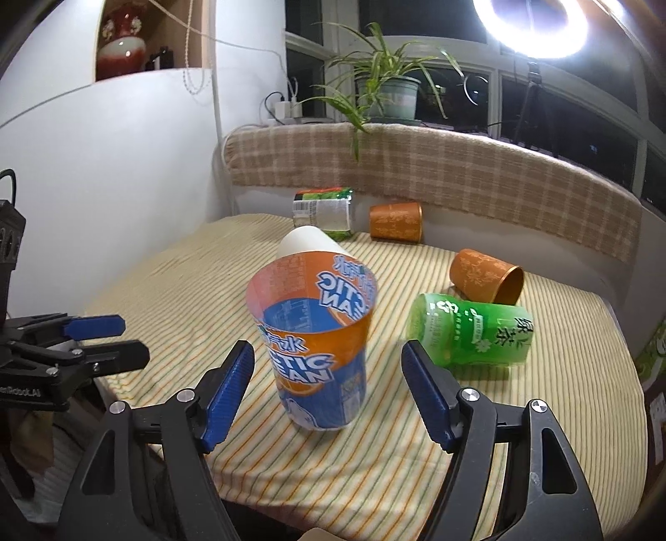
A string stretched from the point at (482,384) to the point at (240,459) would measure 21.4 cm.
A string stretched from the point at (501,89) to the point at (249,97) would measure 97.4 cm.
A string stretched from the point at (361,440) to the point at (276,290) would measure 13.0 cm.
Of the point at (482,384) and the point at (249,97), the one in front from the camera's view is the point at (482,384).
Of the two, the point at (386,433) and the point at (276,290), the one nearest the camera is the point at (276,290).
